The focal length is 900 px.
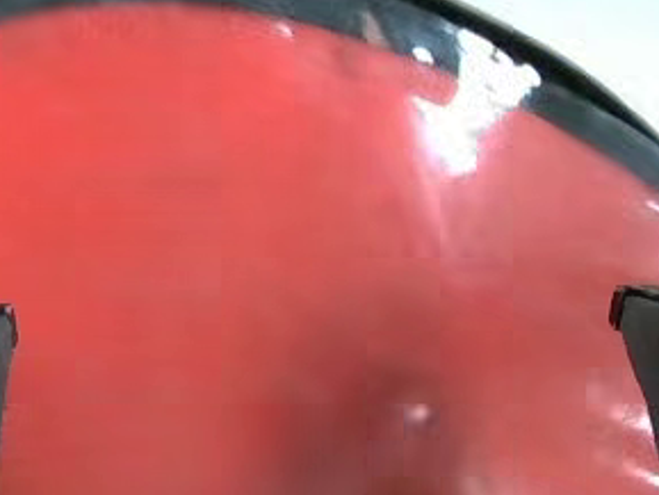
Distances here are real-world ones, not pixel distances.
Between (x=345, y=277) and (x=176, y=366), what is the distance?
3.5 cm

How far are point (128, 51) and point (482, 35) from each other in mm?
83

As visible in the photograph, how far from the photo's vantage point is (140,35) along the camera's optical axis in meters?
0.157

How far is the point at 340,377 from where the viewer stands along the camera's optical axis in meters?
0.138

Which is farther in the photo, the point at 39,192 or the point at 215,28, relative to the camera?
the point at 215,28

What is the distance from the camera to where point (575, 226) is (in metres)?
0.178

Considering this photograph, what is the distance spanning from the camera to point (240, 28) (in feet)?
0.569

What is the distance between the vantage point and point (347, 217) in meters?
0.158

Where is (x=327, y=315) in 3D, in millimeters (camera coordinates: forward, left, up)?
(144, 0, -11)

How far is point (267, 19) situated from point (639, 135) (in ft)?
0.283

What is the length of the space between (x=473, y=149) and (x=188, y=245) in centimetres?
6.7

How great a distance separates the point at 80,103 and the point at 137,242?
0.082 feet

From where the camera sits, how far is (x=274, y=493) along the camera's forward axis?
122 millimetres

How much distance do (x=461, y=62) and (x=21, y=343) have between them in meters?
0.117

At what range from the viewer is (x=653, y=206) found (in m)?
0.186

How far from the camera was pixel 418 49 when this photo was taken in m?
0.192

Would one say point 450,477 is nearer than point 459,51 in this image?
Yes

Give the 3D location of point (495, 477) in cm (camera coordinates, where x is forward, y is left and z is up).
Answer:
(13.5, -2.4, -3.3)

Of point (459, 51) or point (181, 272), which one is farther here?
point (459, 51)

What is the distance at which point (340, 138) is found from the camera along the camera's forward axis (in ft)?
0.553

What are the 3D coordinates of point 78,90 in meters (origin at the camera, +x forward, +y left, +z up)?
(0.142, 0.040, 0.025)
